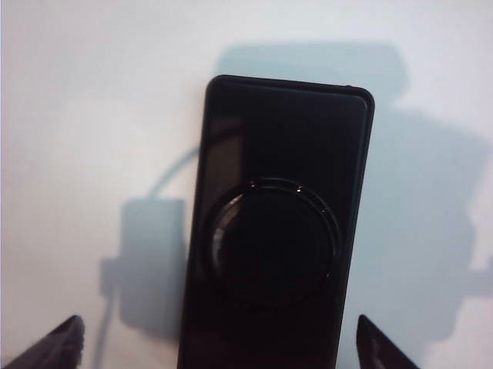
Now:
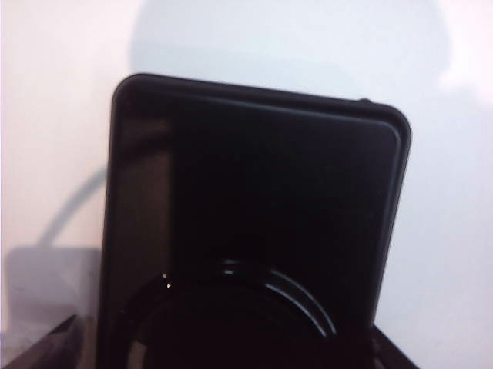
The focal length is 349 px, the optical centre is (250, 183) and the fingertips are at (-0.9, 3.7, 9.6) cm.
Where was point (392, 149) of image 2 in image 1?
[363, 111]
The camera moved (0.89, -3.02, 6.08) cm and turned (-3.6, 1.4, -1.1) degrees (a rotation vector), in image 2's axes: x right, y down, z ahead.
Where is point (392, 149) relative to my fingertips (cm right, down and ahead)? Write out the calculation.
In image 1: (363, 111)
Lens distortion: small
Without the rotation = (363, 111) rotated by (3.6, -1.4, 1.1) degrees = (357, 91)
Shift in y = 91 - 149 = -58 px
Pixels from centre = 91 - 183 = -92 px
Depth = (focal length * move down - pixels from centre * move ahead) / shift = (349 * (-3.02) - (-92) * 6.08) / (-58) = (-1053.98 - (-559.36)) / (-58) = -494.62 / (-58) = 8.5 cm
Right of the camera = (x - centre x) * depth / focal length = (392 - 250) * 8.5 / 349 = 3.5 cm
Down from the camera = (y - centre y) * depth / focal length = (149 - 183) * 8.5 / 349 = -0.8 cm
From the fingertips = (right, down, depth) - fingertips = (3.5, -0.8, 8.5) - (-0.9, 3.7, 9.6) = (4.4, -4.5, -1.1) cm
Is that point where the fingertips would close? no
